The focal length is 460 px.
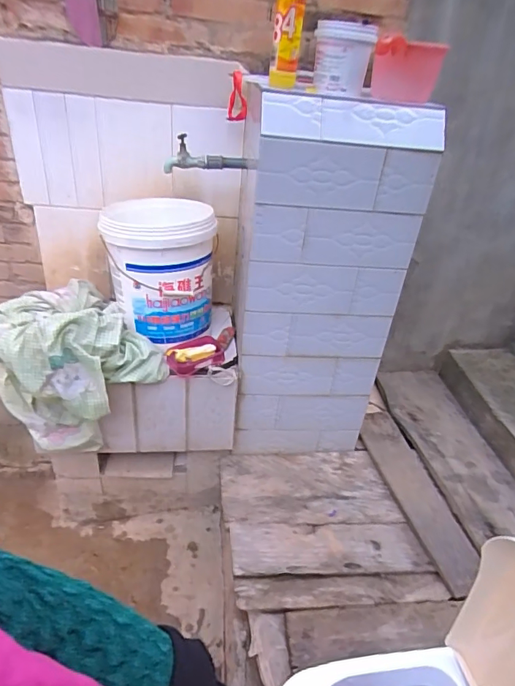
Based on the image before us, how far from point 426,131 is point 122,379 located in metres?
0.922

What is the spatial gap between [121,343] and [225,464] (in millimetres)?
554

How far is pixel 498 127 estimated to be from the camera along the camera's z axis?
151.3 centimetres

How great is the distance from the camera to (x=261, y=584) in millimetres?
1098

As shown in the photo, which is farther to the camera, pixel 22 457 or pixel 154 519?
pixel 22 457

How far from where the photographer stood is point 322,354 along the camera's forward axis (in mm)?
1281

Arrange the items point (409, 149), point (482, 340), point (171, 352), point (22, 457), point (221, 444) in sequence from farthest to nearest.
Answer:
1. point (482, 340)
2. point (22, 457)
3. point (221, 444)
4. point (171, 352)
5. point (409, 149)

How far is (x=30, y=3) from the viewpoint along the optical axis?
1080mm

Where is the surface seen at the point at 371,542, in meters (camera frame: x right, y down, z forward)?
(0.306, 0.533, 1.228)

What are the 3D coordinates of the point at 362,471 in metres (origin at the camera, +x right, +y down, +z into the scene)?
(0.327, 0.404, 1.438)

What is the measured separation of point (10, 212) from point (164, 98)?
0.574m

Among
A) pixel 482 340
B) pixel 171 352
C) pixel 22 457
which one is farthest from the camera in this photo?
pixel 482 340

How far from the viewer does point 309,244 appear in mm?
1100

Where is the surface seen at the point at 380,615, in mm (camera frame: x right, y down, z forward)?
(276, 614, 1033)

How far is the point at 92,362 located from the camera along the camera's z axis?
1115 mm

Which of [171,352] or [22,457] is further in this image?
[22,457]

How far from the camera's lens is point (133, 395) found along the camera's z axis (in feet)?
4.083

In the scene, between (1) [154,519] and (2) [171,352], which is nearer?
(2) [171,352]

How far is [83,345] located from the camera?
1099 mm

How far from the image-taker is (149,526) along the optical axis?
1530 millimetres

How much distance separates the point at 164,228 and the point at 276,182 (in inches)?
11.71

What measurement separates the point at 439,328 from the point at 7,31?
5.535ft

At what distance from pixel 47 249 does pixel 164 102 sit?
0.585 metres
